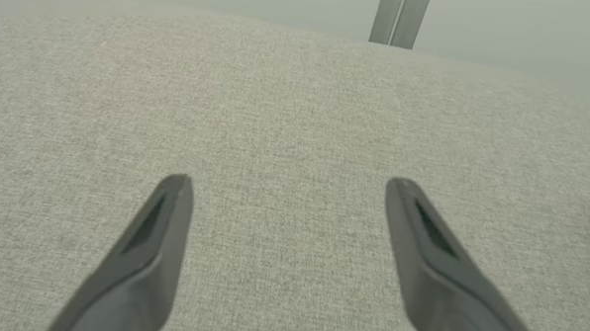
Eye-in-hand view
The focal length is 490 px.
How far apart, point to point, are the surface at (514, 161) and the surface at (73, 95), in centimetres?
28.9 cm
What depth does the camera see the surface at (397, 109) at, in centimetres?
35.4 cm
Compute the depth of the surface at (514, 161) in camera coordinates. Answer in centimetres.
32.4 cm
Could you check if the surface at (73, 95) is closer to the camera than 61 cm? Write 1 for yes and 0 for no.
1
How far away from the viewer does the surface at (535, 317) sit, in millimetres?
227 mm
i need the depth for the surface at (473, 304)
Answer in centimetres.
7.4 cm
